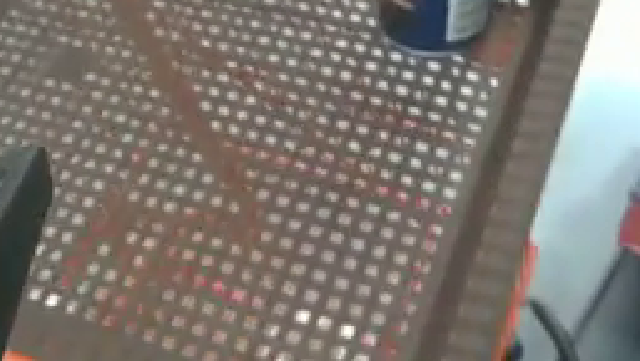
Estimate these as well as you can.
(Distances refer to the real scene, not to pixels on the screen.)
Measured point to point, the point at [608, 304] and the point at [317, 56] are 32.5 inches apart.
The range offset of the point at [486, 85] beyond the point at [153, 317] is 2.5 inches.
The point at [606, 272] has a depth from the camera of 46.0 inches.
